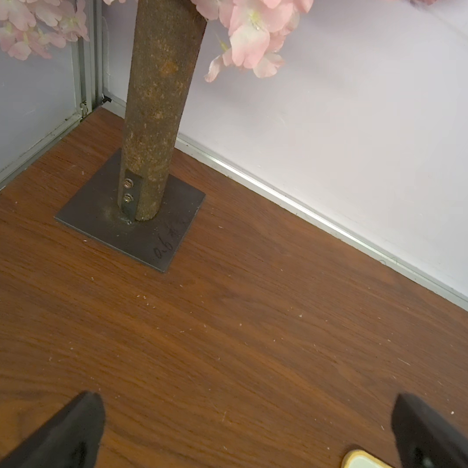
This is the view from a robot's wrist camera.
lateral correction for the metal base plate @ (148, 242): Left: 12.6 cm
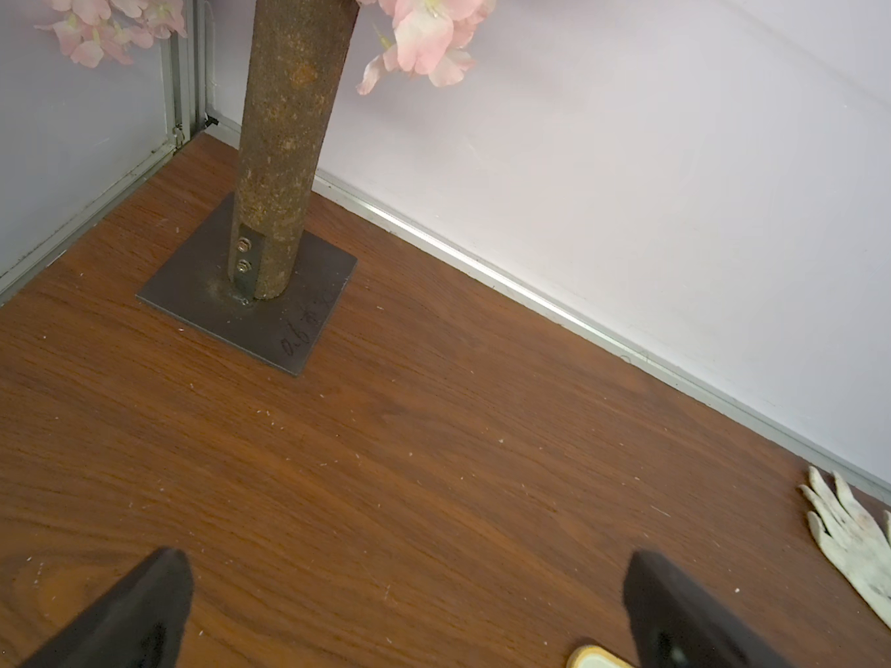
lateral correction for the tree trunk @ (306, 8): Left: 4.8 cm
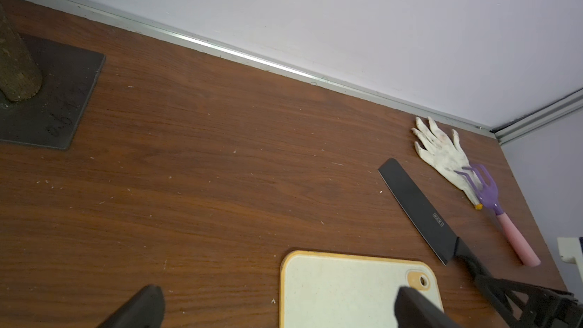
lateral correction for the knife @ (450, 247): Right: 29.6 cm
